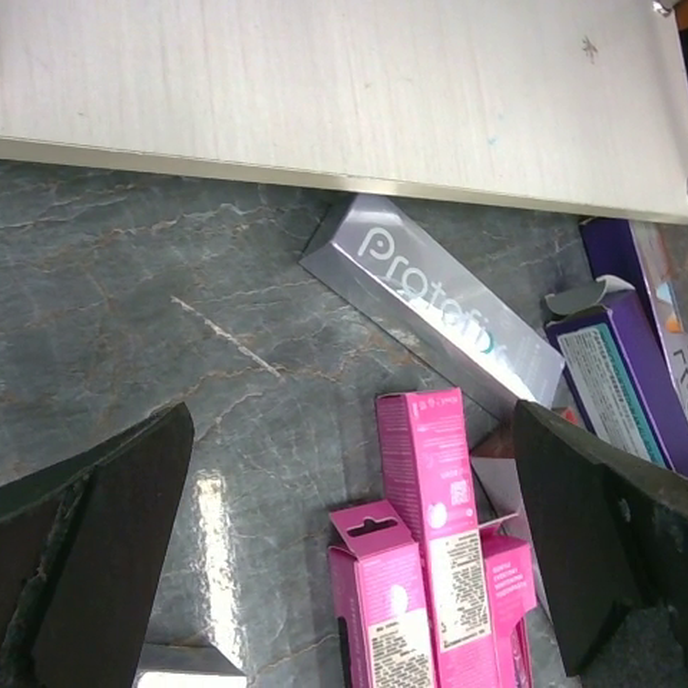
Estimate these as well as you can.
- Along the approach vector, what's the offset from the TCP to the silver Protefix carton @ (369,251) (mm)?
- ~133 mm
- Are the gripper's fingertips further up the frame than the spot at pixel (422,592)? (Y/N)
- Y
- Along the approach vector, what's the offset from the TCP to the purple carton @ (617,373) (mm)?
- ~144 mm
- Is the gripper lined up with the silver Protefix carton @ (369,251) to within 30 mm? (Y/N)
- N
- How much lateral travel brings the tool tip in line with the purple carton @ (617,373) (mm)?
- 177 mm right
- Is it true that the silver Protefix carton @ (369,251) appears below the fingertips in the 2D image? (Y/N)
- N
